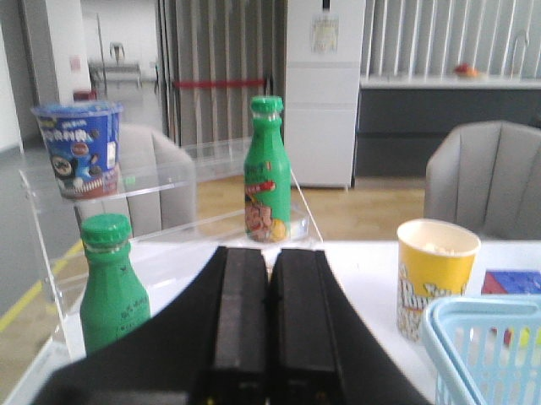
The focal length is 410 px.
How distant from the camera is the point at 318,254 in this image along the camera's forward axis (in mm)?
111

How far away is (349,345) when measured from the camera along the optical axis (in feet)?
0.251

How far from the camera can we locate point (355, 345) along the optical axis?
7.7cm

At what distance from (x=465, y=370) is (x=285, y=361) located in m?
0.373

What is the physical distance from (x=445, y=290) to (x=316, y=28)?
9.415 ft

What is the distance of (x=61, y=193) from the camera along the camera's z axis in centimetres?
49.0

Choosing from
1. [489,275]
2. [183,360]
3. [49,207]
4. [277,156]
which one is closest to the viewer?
[183,360]

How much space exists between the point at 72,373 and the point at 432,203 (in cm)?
177.3

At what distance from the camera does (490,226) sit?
1723 millimetres

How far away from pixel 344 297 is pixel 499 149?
1848 millimetres

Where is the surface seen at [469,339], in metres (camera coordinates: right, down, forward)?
(0.226, 0.178, 0.477)

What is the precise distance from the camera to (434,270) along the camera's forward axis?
61.0cm

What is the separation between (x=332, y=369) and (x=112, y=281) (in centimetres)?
36.2

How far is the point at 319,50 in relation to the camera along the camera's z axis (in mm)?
3209

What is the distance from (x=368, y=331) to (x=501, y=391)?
0.536m

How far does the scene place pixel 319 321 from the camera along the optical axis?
0.271 feet

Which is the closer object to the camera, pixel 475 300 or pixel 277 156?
pixel 475 300

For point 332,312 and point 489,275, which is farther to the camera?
point 489,275

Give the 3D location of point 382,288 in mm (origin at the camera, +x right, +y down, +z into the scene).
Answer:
(221, 209, 826)

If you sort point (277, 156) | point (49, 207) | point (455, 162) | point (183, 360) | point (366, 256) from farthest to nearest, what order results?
1. point (455, 162)
2. point (366, 256)
3. point (277, 156)
4. point (49, 207)
5. point (183, 360)

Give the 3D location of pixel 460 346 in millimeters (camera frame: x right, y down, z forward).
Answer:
(217, 187, 479)

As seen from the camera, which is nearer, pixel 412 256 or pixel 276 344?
pixel 276 344

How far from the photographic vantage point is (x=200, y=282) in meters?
0.095
